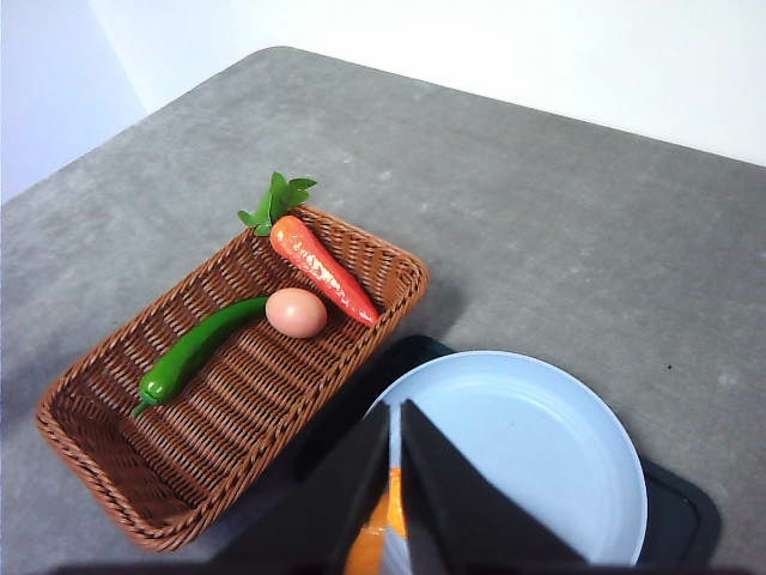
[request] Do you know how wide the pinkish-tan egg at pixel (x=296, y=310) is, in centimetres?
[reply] Around 5.3 centimetres across.
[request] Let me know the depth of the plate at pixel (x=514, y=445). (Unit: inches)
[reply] About 15.9 inches from the camera.
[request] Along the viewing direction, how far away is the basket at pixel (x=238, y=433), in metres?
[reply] Roughly 0.440 metres from the viewpoint.
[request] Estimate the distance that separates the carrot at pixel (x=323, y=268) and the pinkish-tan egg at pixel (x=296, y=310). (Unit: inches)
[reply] Approximately 2.0 inches.
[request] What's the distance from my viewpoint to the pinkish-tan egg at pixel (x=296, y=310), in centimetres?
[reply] Around 46.7 centimetres.
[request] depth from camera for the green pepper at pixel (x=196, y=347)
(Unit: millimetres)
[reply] Roughly 470 millimetres.
